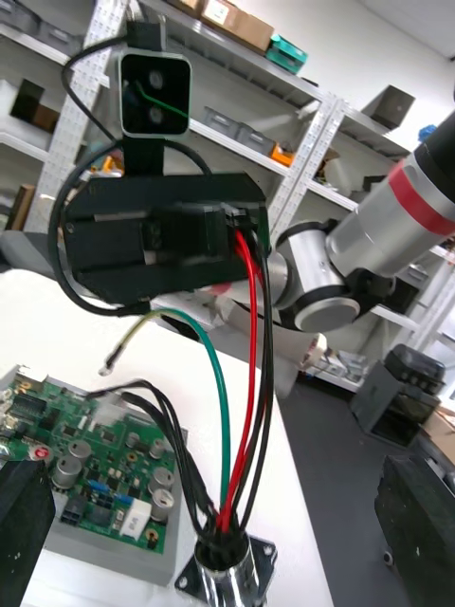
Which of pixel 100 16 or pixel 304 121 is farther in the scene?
pixel 304 121

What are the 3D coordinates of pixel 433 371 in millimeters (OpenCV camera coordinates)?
(1364, 451, 2406)

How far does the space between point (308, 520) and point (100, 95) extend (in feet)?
8.30

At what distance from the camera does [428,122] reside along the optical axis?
8.710 feet

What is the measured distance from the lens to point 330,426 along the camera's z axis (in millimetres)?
2468

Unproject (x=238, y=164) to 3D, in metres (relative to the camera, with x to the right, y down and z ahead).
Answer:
(0.099, -0.974, 2.623)

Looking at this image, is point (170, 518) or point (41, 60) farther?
point (41, 60)

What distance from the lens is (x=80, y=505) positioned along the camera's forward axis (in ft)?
0.86

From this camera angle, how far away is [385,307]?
2.66 metres

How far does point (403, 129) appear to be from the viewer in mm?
2629

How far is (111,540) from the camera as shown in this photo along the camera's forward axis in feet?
0.84

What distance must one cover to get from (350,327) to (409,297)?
60.5 cm

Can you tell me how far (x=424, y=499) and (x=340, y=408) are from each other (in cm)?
295.4

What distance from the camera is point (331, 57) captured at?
8.210 feet

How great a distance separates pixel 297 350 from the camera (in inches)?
73.54

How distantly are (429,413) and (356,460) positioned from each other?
0.67 m

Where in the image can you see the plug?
(236,221)
